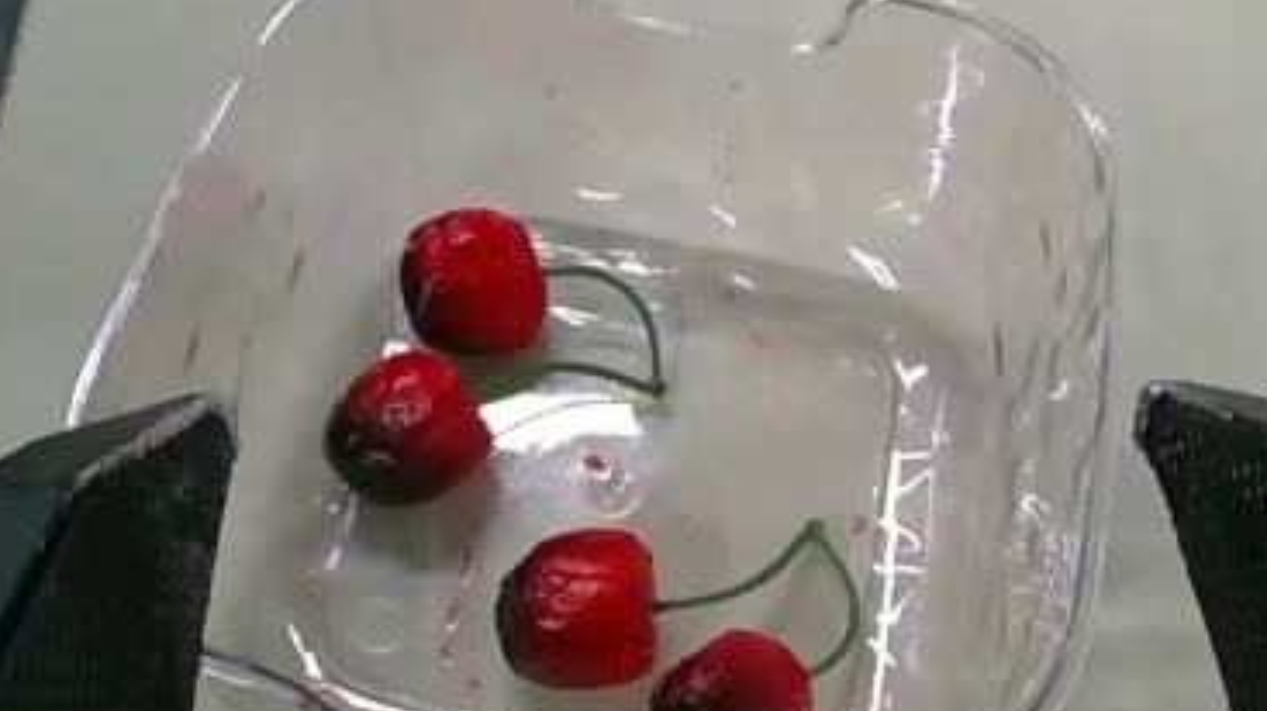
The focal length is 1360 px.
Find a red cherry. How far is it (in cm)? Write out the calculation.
Position in the image: (405, 433)
Endpoints: (339, 471), (468, 390)
Span in pixels = sqrt((468 - 339)^2 + (471 - 390)^2) = 152 px
Real span ≈ 2.9 cm
Distance from the camera = focal length * real span / span in pixels = 1360 * 2.9 / 152 = 25.9 cm
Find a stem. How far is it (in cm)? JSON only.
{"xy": [813, 536], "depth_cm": 26.5}
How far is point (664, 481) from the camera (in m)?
0.273
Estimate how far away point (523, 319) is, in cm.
28.1
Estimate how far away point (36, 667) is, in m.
0.065
